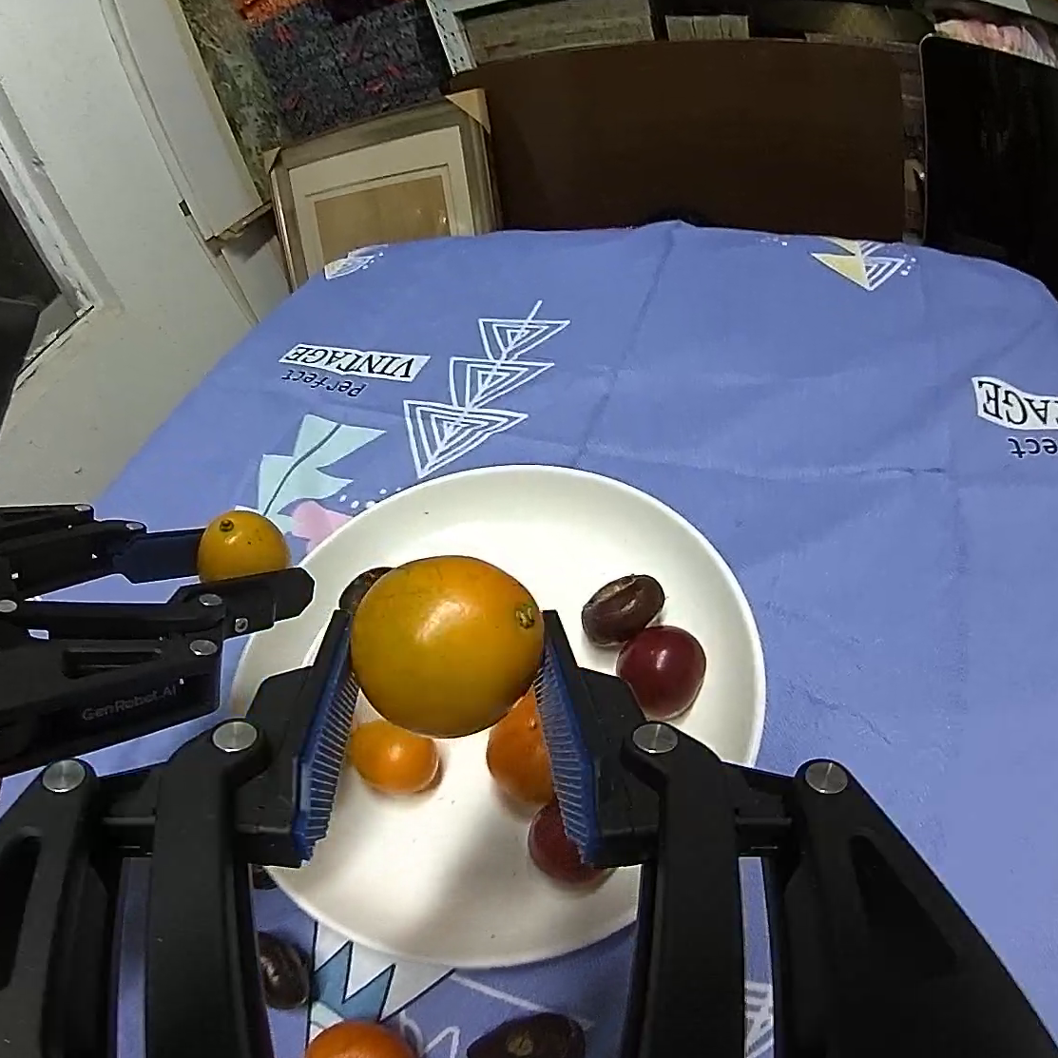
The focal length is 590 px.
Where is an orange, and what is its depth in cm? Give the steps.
Position in the image: (446, 640)
Endpoints: (351, 646), (542, 646)
Apparent span = 542 − 351 = 191 px
Physical span ≈ 3.6 cm
Distance = focal length × physical span / apparent span = 590 × 3.6 / 191 = 11.1 cm
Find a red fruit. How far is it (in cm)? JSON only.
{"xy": [663, 662], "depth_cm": 21.9}
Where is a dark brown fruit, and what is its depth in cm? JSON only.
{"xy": [631, 602], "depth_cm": 24.6}
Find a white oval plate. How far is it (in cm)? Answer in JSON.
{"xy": [431, 876], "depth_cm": 21.4}
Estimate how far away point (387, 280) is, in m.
0.645
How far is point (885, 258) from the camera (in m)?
0.403
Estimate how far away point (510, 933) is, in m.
0.176
